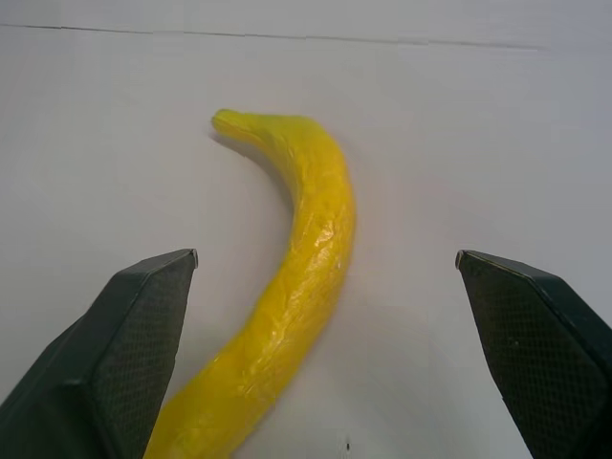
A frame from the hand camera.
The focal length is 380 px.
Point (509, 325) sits 0.077 m from the camera.
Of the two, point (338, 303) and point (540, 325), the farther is point (338, 303).
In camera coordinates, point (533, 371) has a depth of 0.069 m.
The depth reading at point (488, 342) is 0.085 m.
